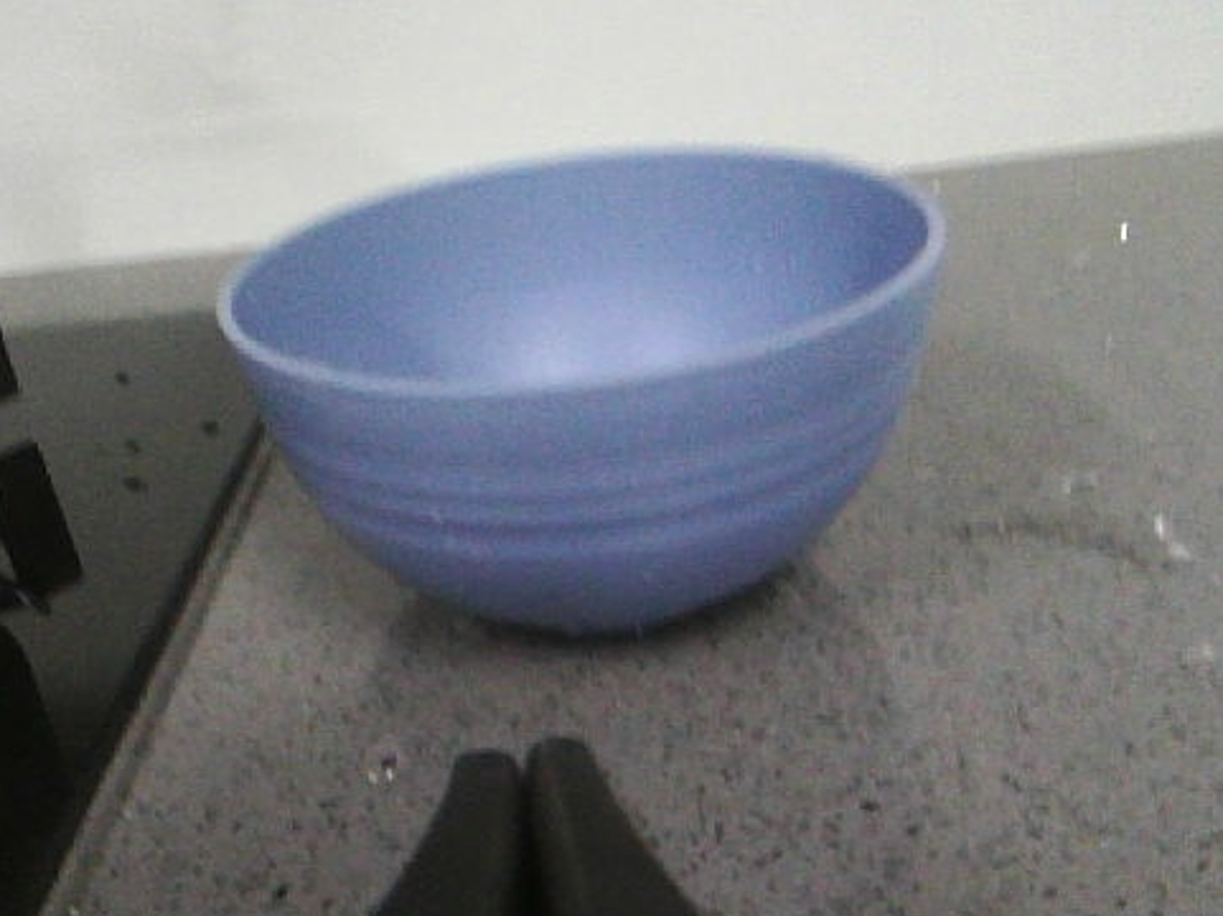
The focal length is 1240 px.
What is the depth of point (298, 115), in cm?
54.8
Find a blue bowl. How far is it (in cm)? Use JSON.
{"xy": [580, 390], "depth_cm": 19.5}
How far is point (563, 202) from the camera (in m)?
0.331
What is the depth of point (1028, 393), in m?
0.348
